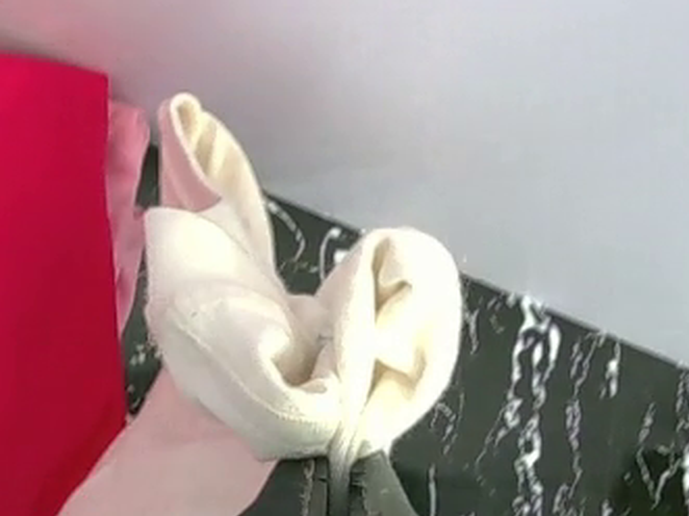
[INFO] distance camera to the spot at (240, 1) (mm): 314
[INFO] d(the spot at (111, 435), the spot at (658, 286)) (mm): 341
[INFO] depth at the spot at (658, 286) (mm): 504
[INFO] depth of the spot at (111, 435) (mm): 344
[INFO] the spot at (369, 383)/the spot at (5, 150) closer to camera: spot at (369, 383)
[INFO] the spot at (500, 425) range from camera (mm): 528
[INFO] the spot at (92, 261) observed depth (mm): 360
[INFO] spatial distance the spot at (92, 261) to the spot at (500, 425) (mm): 293
